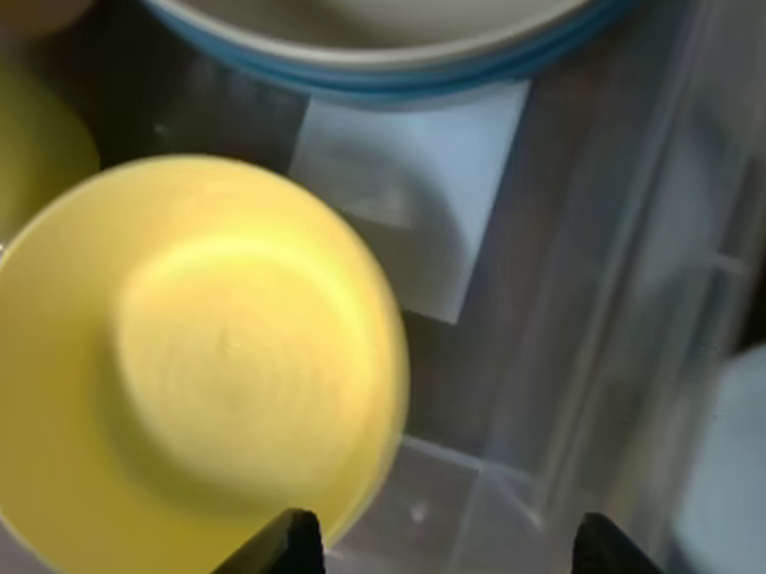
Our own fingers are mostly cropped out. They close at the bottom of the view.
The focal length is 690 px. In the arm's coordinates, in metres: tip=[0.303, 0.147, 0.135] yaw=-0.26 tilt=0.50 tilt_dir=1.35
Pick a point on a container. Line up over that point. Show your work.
Container: at (564, 373)
Spot straight below the gripper: (449, 446)
Gap right in the picture ≈ 0.040 m
Gap up in the picture ≈ 0.025 m
Picture right, in the arm's axes = (cos(yaw), sin(yaw)) = (cos(-0.26), sin(-0.26)) = (0.966, -0.257)
Picture up, in the arm's axes = (-sin(yaw), cos(yaw)) = (0.257, 0.966)
Move = gap right · picture right + gap up · picture up = 0.040 · (0.966, -0.257) + 0.025 · (0.257, 0.966) = (0.045, 0.014) m
Target = tip + move = (0.303, 0.147) + (0.045, 0.014) = (0.348, 0.161) m
Distance to move = √(0.045² + 0.014²) = 0.047 m
Already lined up (within 0.02 m)? 0.047 ≥ 0.02, so no
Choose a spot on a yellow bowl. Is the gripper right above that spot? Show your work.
Yellow bowl: at (186, 349)
Spot straight below the gripper: (449, 446)
Gap right in the picture ≈ -0.077 m
Gap up in the picture ≈ 0.031 m
Picture right, in the arm's axes = (cos(yaw), sin(yaw)) = (cos(-0.26), sin(-0.26)) = (0.966, -0.257)
Picture up, in the arm's axes = (-sin(yaw), cos(yaw)) = (0.257, 0.966)
Move = gap right · picture right + gap up · picture up = -0.077 · (0.966, -0.257) + 0.031 · (0.257, 0.966) = (-0.066, 0.050) m
Target = tip + move = (0.303, 0.147) + (-0.066, 0.050) = (0.237, 0.197) m
Distance to move = √((-0.066)² + 0.050²) = 0.083 m
Lined up (within 0.02 m)? 0.083 ≥ 0.02, so no
